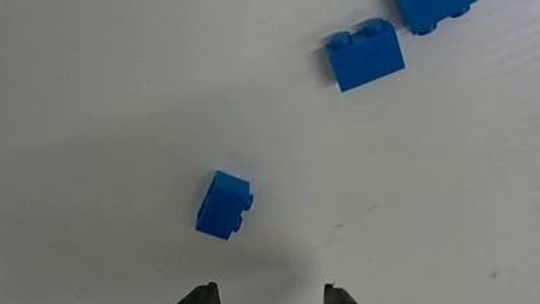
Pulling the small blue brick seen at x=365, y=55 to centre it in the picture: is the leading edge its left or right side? Left
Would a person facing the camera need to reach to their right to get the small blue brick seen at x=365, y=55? No
